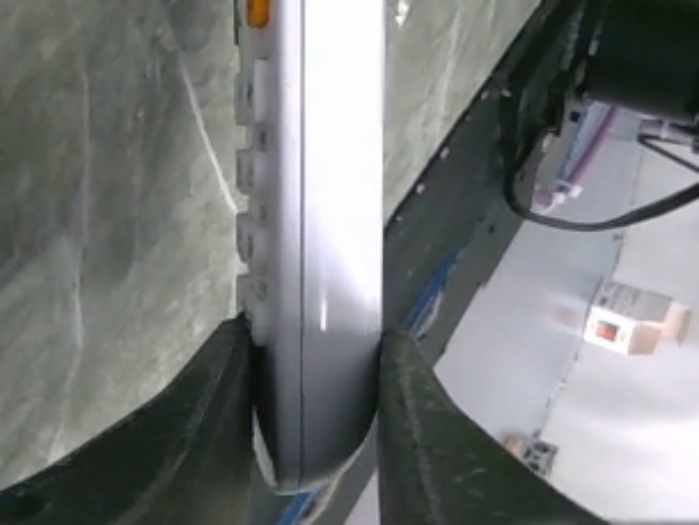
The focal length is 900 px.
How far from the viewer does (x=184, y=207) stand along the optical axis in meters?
0.20

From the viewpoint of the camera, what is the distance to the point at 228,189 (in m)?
0.21

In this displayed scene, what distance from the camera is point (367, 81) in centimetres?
12.7

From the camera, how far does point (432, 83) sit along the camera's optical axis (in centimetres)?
30.3

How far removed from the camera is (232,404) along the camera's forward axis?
0.11 meters

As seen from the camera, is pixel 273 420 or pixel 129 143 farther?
pixel 129 143

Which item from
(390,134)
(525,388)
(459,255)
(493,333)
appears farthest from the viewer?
(525,388)

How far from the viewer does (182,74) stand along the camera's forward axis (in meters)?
0.18

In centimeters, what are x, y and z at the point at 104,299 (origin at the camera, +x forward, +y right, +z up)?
(18.1, -4.9, -0.7)

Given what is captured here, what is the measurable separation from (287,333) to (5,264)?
0.06 meters

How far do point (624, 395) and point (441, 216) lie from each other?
2.941ft

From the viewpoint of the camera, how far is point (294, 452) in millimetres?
131

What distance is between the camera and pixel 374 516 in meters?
0.41

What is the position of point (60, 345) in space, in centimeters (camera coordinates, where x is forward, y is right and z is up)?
(17.3, -5.5, -1.6)

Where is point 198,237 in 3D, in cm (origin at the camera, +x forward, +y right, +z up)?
(20.4, -3.4, 0.6)

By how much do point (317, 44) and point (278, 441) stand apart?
5.6 centimetres

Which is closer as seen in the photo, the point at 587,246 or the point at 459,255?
the point at 459,255

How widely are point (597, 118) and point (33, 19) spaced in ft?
1.60

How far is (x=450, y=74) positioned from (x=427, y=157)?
0.100ft

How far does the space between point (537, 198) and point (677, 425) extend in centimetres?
81.3

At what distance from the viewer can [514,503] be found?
7.9 centimetres

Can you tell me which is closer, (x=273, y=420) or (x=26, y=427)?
(x=273, y=420)

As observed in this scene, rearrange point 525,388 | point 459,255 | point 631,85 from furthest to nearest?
point 525,388
point 631,85
point 459,255
